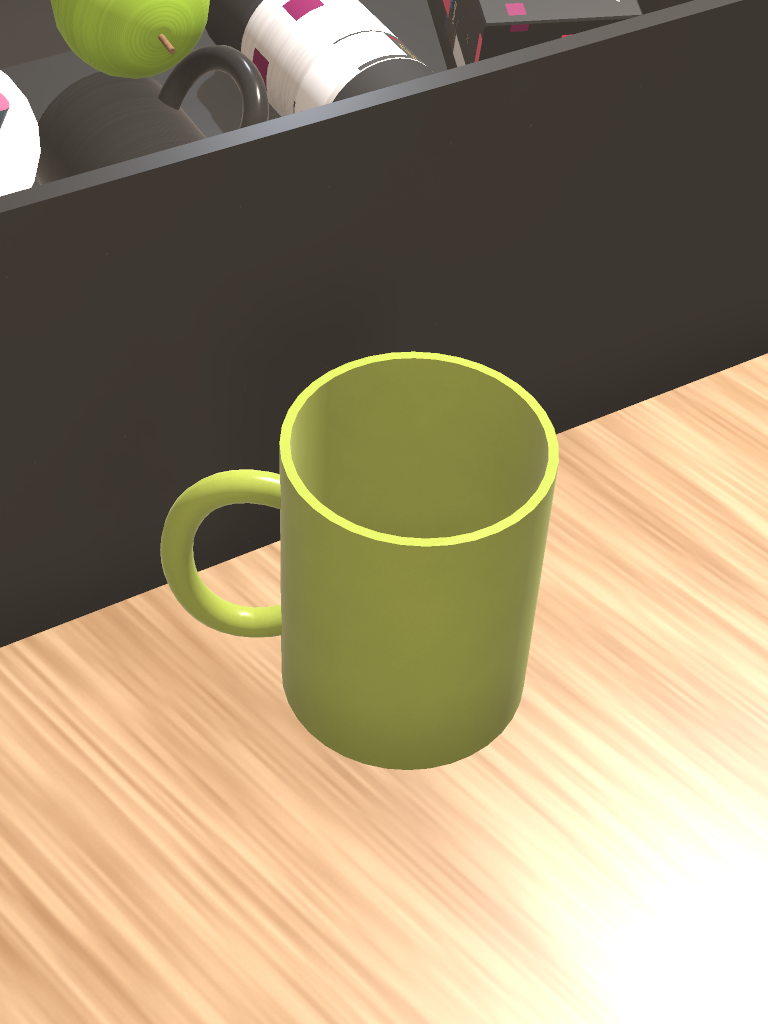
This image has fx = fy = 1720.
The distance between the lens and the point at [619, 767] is 22 in.
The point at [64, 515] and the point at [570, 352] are 8 in apart.
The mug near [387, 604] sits 19 in from the camera.
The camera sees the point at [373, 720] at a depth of 21 in.
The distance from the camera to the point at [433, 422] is 21 in.
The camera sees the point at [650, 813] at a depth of 21 in.
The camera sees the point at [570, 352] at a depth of 25 in.
